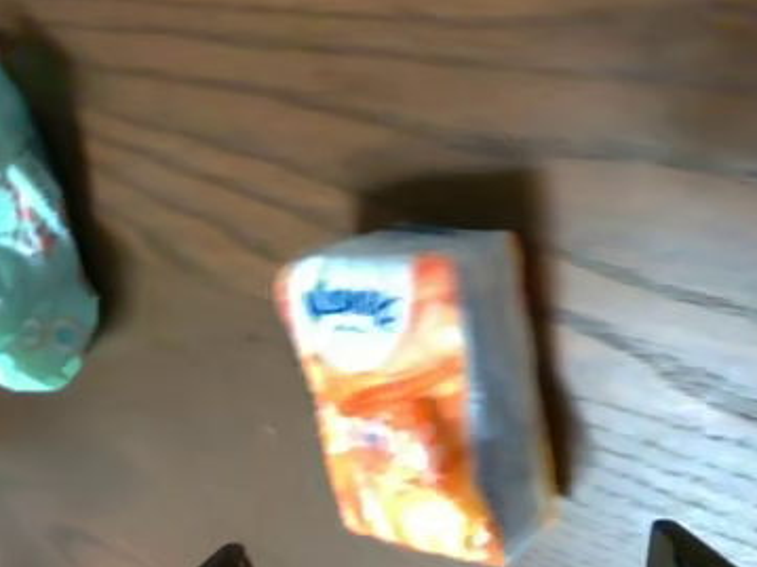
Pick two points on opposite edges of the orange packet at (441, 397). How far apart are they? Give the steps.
Real span ≈ 5.2 cm
Opposite edges: (316, 417), (539, 383)
Span in pixels = sqrt((539 - 316)^2 + (417 - 383)^2) = 226 px
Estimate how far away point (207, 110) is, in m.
0.191
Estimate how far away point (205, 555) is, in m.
0.308
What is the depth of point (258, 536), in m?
0.271
